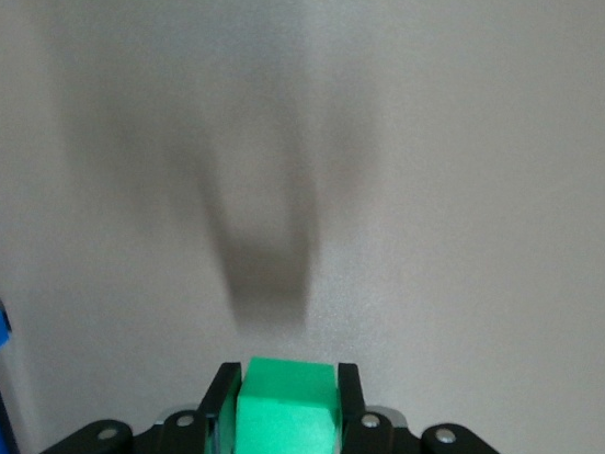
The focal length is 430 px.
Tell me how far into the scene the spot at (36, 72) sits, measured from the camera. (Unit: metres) 0.19
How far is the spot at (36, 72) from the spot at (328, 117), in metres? 0.13
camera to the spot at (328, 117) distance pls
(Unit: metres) 0.20
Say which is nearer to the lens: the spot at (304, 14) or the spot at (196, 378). spot at (304, 14)
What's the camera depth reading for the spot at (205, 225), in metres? 0.21
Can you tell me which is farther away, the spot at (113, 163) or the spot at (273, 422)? spot at (113, 163)
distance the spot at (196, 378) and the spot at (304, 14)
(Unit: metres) 0.19
